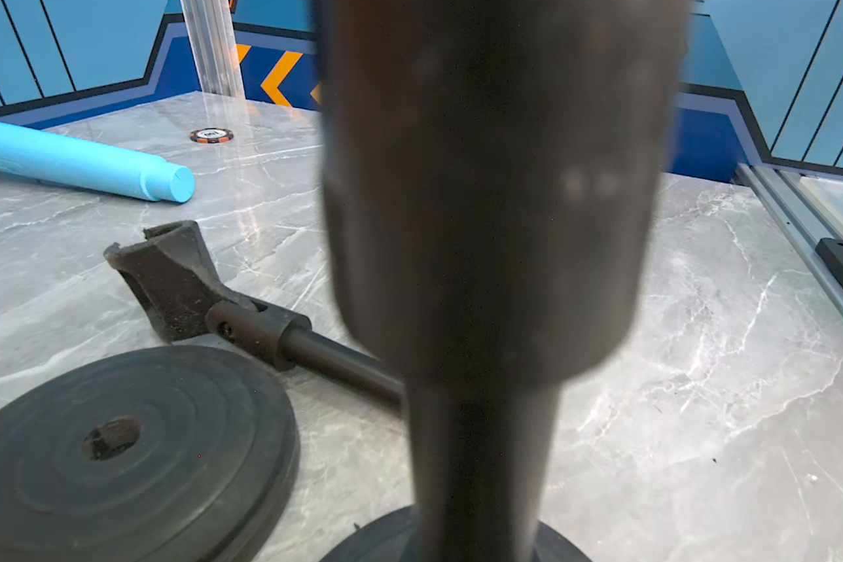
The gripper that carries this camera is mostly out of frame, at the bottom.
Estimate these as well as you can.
By how much, and which way, is the disc at pixel 103,504 off to the side of the gripper? In centimetres, please. -> left 11.1
